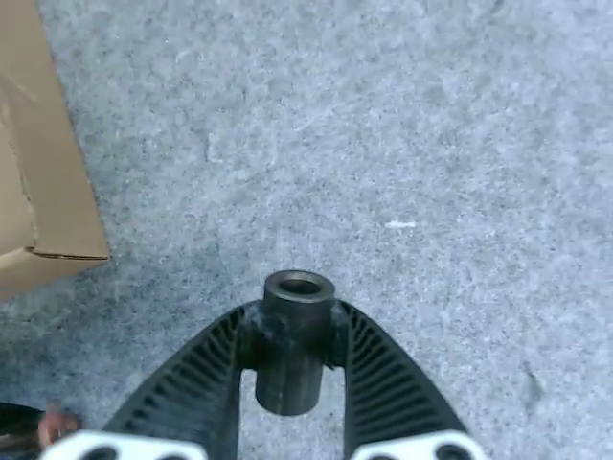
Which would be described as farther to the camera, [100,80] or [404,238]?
[100,80]

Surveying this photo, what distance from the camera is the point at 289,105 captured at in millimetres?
196

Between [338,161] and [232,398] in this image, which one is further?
[338,161]

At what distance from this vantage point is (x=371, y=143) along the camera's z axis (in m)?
0.191

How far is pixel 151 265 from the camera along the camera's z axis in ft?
0.649

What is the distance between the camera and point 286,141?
0.640 feet

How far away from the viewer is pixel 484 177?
0.608 ft

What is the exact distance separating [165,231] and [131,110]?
0.196 ft

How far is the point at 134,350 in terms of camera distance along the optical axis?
0.196m

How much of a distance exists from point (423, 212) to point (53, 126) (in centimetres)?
16.5

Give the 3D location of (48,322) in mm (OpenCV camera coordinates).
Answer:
(-125, 43, 202)

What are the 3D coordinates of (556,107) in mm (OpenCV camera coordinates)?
(102, -52, 184)

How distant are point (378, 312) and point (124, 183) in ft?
0.429

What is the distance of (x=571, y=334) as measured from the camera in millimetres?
178

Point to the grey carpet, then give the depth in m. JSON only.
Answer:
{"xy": [431, 144], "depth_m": 0.188}

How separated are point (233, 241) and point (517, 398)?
0.449 ft

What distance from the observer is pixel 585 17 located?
18.6 centimetres
